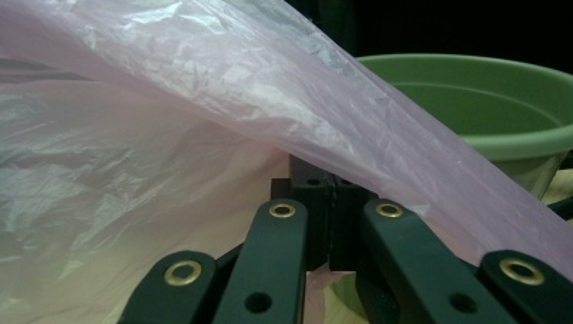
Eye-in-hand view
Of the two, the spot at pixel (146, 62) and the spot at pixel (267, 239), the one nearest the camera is the spot at pixel (267, 239).
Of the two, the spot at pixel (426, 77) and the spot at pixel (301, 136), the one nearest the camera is the spot at pixel (301, 136).
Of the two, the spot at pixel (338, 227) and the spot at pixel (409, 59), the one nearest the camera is the spot at pixel (338, 227).
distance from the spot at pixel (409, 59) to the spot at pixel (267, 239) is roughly 32.9 cm
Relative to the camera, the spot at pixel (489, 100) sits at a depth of 30.7 cm.
